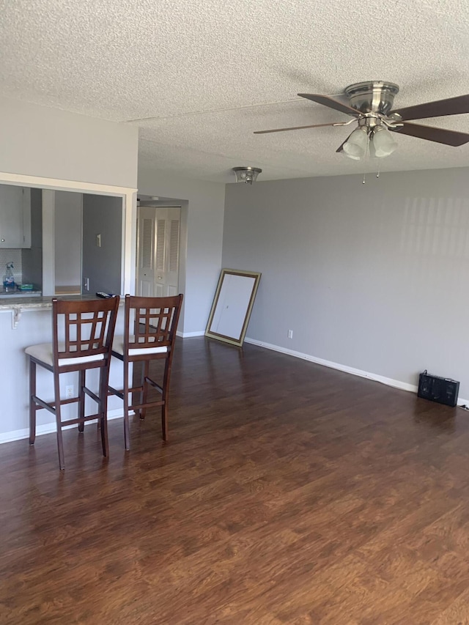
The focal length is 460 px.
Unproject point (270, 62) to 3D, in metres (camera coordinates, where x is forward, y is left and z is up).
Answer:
(2.23, -0.17, 1.21)

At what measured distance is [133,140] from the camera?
366 centimetres

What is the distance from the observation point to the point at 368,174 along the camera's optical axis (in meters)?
5.36

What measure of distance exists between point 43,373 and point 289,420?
2.08 meters

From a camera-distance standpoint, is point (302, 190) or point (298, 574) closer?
point (298, 574)

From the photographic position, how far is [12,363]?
334 cm

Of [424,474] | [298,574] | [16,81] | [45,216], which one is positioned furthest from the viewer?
[45,216]

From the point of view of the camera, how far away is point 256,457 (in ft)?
11.0

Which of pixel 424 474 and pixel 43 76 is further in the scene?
pixel 424 474

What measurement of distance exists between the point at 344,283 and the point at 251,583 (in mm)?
4120

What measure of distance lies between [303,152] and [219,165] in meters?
1.39

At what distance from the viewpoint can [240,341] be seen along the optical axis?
6727 millimetres

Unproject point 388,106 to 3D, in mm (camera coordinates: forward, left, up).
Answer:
(2545, -854, 1140)

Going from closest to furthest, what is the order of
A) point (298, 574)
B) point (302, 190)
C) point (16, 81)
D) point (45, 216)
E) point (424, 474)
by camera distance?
1. point (298, 574)
2. point (16, 81)
3. point (424, 474)
4. point (45, 216)
5. point (302, 190)

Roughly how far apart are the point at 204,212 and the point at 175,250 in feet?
2.42

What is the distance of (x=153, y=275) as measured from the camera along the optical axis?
7605 mm

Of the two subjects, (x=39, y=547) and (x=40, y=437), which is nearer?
(x=39, y=547)

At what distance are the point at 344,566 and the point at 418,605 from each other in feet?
1.19

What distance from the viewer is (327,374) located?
18.3 ft

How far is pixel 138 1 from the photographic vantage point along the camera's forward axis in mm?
1717

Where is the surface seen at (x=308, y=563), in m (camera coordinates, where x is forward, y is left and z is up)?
(2.29, -0.37, -1.25)

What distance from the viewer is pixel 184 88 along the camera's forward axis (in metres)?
2.65

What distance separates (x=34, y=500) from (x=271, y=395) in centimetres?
259
